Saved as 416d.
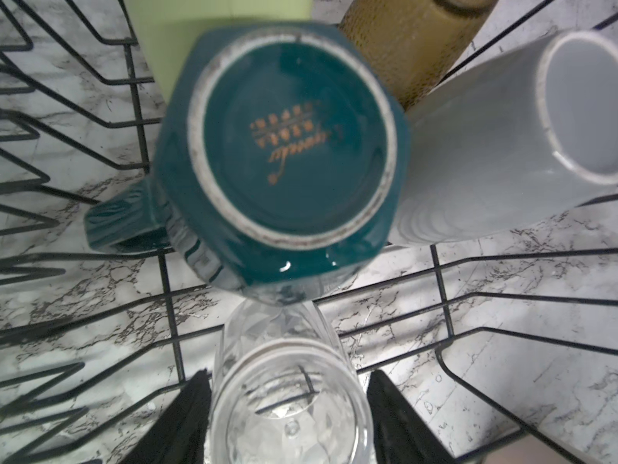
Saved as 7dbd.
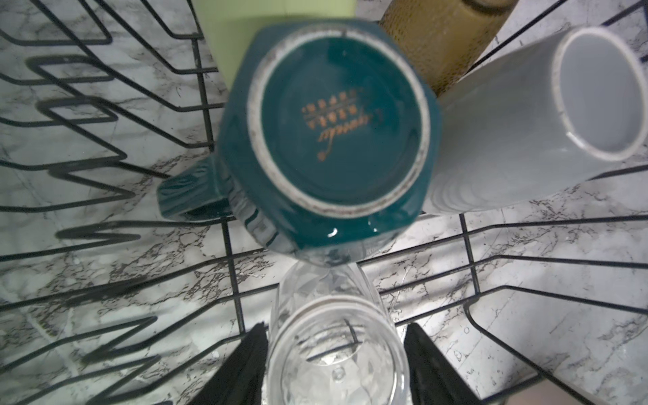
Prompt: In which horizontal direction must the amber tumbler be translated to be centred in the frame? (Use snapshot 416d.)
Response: left

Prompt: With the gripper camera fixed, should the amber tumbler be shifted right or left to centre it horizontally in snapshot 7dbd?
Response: left

